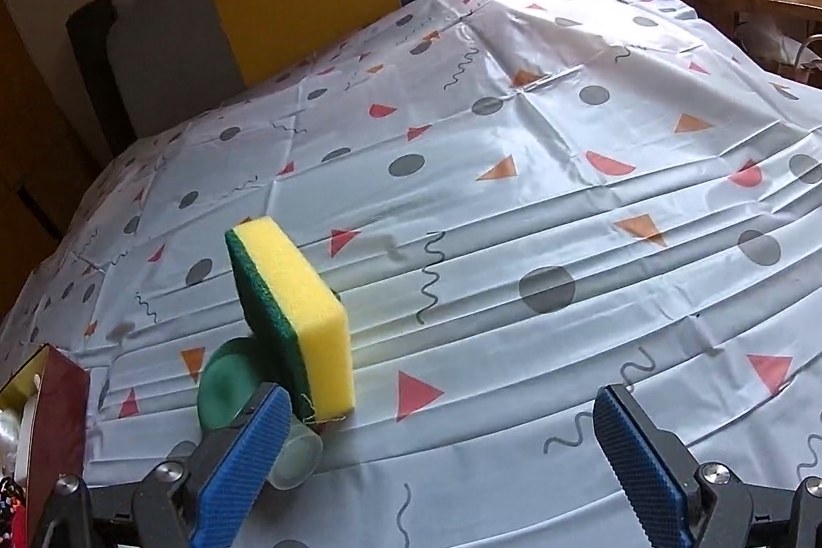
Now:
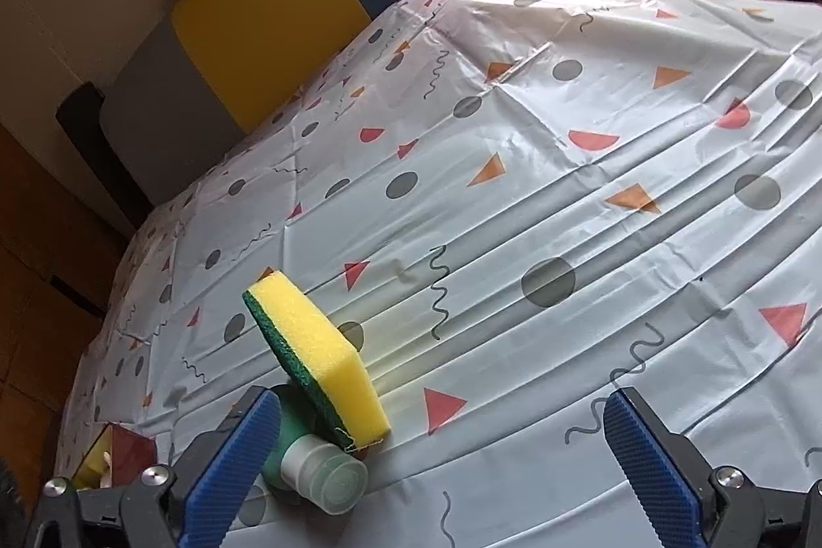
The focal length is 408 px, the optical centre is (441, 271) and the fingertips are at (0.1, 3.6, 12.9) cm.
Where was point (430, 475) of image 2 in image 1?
[393, 463]
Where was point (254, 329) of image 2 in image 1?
[223, 276]
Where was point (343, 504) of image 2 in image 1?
[291, 479]
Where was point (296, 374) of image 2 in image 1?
[275, 325]
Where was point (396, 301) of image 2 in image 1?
[382, 277]
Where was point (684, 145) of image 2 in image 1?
[696, 190]
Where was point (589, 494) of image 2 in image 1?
[562, 507]
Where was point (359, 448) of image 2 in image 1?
[318, 421]
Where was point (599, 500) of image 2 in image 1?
[573, 515]
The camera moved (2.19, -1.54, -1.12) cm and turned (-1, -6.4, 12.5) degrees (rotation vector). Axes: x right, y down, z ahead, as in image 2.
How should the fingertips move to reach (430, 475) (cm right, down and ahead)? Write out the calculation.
Same point in image 1: (393, 463)
Lens distortion: large, but it mostly cancels out here
Without the rotation = (393, 463) rotated by (1, 6.4, -12.5) degrees = (480, 455)
Shift in x = 480 - 430 = 50 px
Pixels from centre = 480 - 441 = 39 px
Depth = (focal length * move right - pixels from centre * move ahead) / shift = (408 * 2.19 - 39 * (-1.12)) / 50 = (893.52 - (-43.68)) / 50 = 937.2 / 50 = 18.7 cm
Right of the camera ≈ -0.5 cm
Down from the camera ≈ 10.2 cm
From the fingertips = (right, down, depth) - fingertips = (-0.5, 10.2, 18.7) - (0.1, 3.6, 12.9) = (-0.6, 6.6, 5.8) cm
Between the fingers? no
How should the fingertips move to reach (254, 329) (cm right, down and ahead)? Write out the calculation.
Same point in image 1: (223, 276)
Lens distortion: too large to triangulate
Depth by eye ≈ 32.0 cm
Right of the camera ≈ -16.0 cm
Down from the camera ≈ 4.9 cm
From the fingertips = (right, down, depth) - fingertips = (-16.0, 4.9, 32.0) - (0.1, 3.6, 12.9) = (-16.1, 1.3, 19.1) cm
Between the fingers? no
